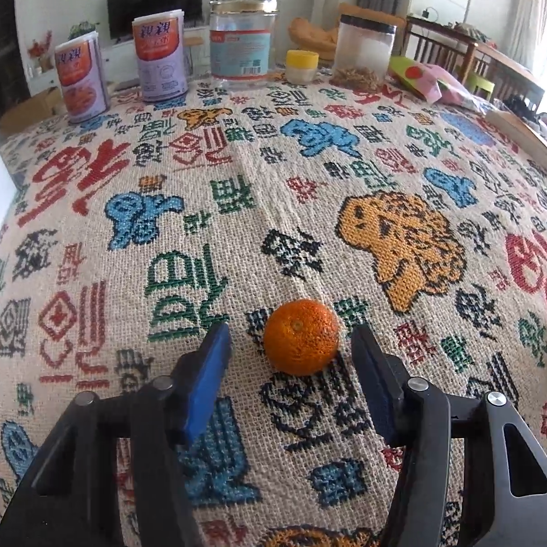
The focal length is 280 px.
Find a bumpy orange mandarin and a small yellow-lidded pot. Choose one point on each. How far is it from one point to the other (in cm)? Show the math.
Bumpy orange mandarin: at (302, 331), depth ~ 10.7 cm
Small yellow-lidded pot: at (302, 63), depth ~ 31.6 cm
Gap across the image ~ 29.6 cm
Depth gap = 31.6 - 10.7 = 20.9 cm
Straight-line distance = sqrt(gap across the image**2 + depth gap**2) = sqrt(29.6**2 + 20.9**2) = 36.2 cm
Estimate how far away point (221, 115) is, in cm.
25.8
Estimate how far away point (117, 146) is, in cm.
22.0
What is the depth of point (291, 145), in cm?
22.7
